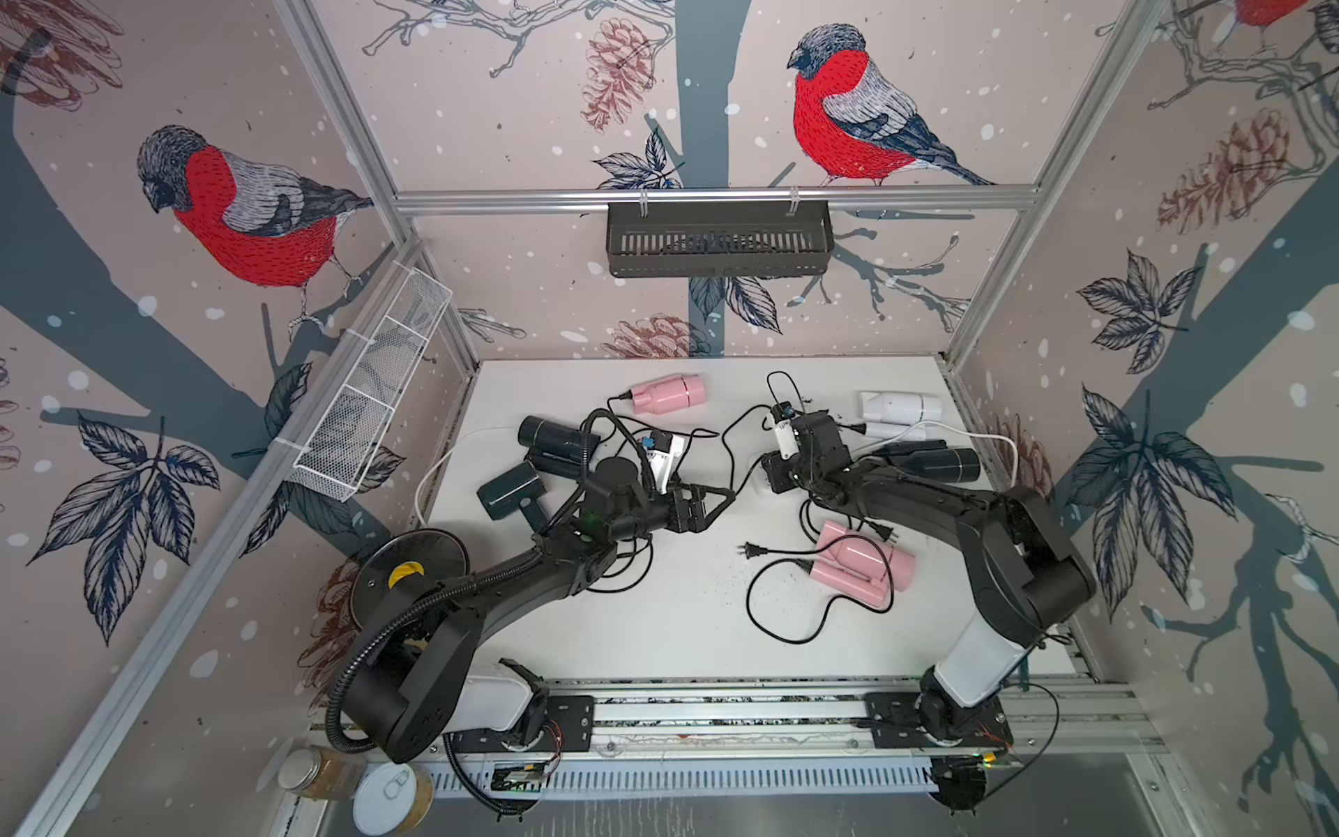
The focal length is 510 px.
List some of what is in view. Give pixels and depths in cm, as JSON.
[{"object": "pink blow dryer", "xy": [663, 395], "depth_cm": 108.8}, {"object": "black cord of white dryer", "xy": [805, 399], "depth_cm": 115.8}, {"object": "white wire mesh basket", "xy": [413, 307], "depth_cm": 105.1}, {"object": "pink folded blow dryer front", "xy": [862, 569], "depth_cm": 86.2}, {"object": "dark folded blow dryer", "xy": [563, 450], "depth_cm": 101.2}, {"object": "aluminium base rail", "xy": [698, 716], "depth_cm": 76.1}]
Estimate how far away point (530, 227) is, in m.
1.02
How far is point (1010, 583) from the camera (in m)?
0.47
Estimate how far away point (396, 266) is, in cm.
90.6
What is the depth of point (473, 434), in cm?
108.3
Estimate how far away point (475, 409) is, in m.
1.17
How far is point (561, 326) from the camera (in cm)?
120.6
